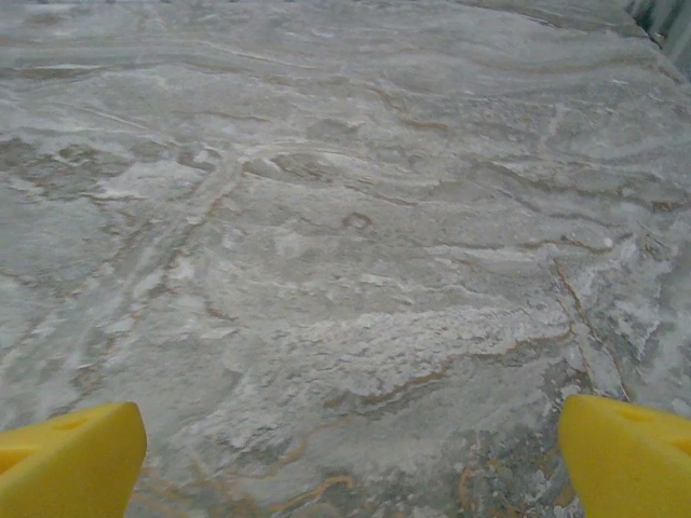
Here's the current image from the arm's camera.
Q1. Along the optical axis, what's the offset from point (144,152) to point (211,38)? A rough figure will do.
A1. ~85 mm.

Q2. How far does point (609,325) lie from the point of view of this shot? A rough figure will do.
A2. ~179 mm.

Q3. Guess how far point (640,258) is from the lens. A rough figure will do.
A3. ~200 mm.

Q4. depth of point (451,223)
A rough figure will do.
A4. ~214 mm.

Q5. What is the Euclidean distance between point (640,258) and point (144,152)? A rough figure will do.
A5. ~274 mm.

